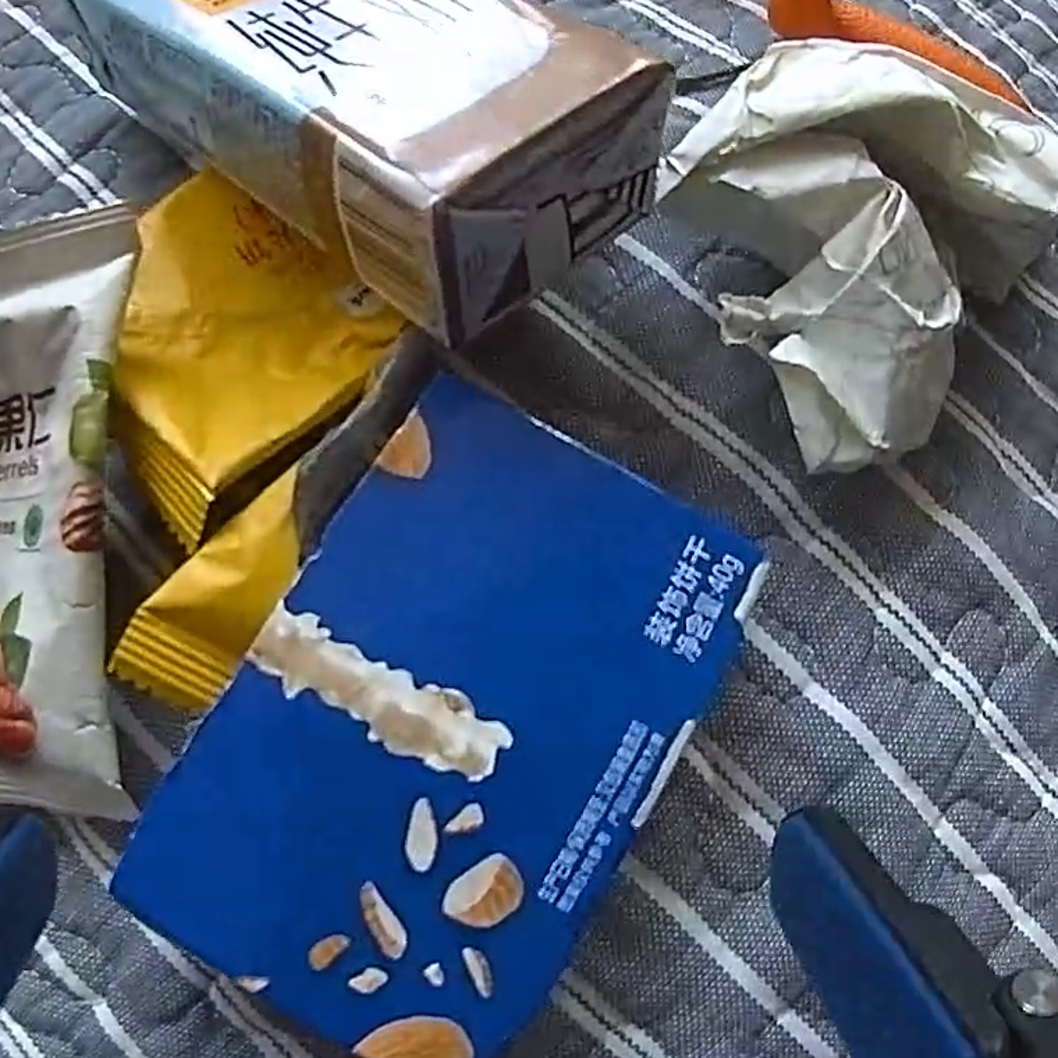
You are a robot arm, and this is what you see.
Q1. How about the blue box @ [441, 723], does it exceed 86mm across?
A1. No.

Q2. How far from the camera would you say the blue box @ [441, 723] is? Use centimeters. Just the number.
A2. 11.1

